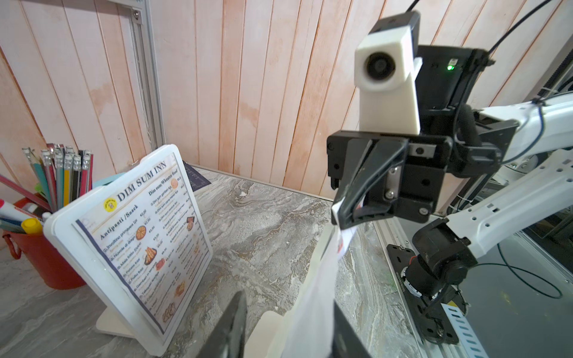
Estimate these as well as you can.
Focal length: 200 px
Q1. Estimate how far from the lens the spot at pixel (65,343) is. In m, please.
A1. 0.257

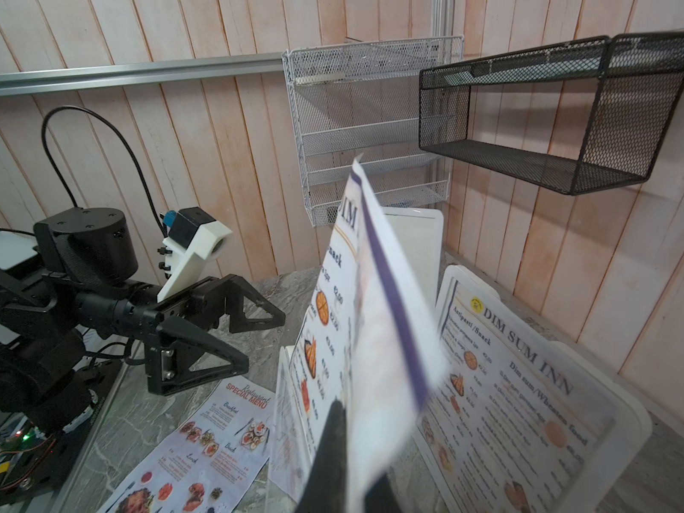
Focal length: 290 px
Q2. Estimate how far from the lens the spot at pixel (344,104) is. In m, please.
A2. 0.587

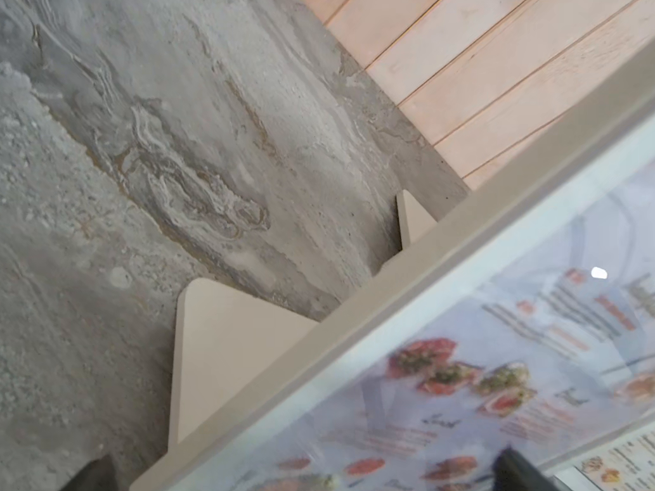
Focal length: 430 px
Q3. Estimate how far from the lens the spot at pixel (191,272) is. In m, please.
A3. 0.222

